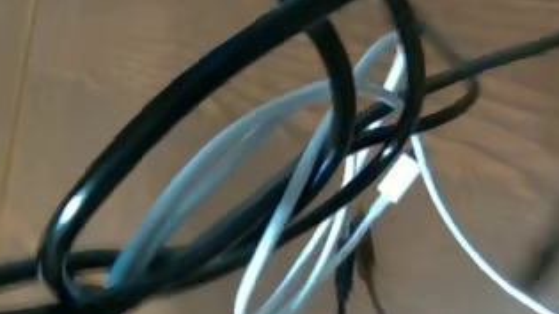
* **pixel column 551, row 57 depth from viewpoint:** 0.259 m
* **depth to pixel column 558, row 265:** 0.242 m
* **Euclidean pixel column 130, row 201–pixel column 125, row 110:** 0.094 m
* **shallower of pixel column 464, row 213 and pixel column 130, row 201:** pixel column 464, row 213
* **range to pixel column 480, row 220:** 0.274 m
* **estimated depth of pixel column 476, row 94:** 0.285 m
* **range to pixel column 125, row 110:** 0.582 m
